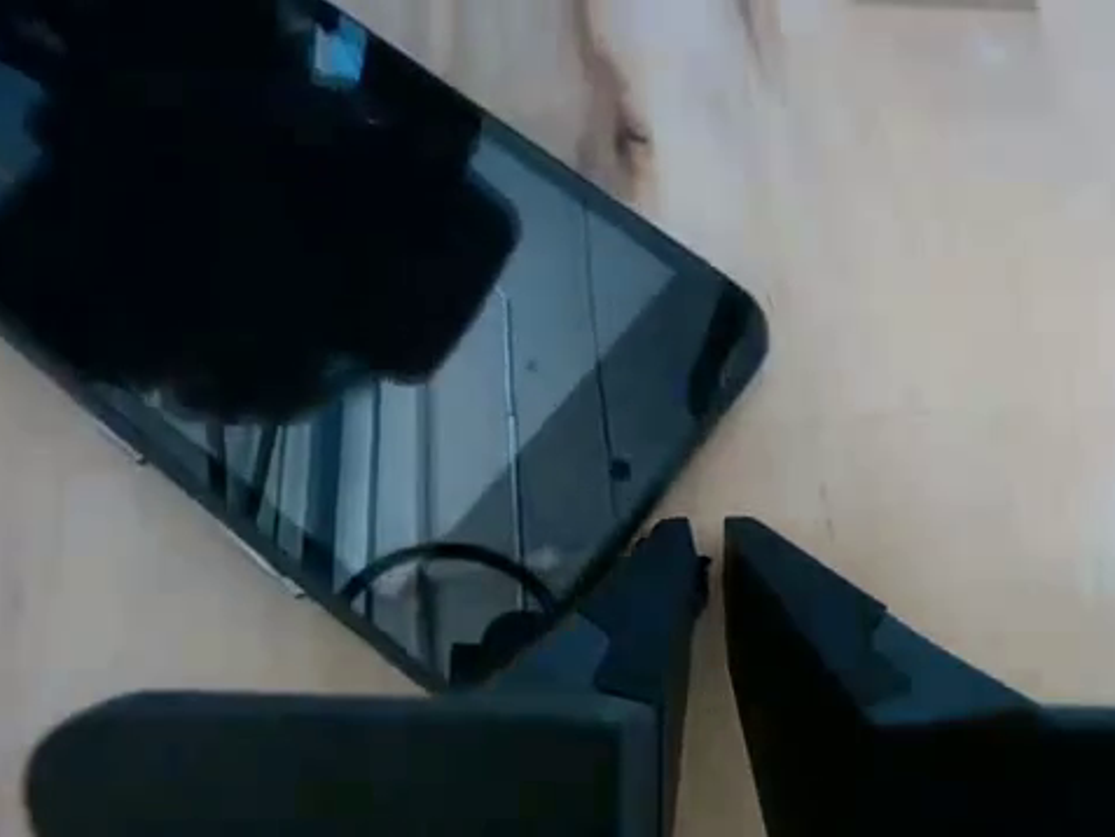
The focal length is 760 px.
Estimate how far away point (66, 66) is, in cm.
13.2
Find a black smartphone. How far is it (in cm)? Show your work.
Pixel: (368, 323)
Edges: (131, 451), (410, 62)
Span in pixels = √((410 - 131)² + (451 - 62)²) = 479 px
Physical span ≈ 8.2 cm
Depth = focal length × physical span / span in pixels = 760 × 8.2 / 479 = 13.0 cm
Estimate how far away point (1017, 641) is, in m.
0.118
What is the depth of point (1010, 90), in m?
0.153
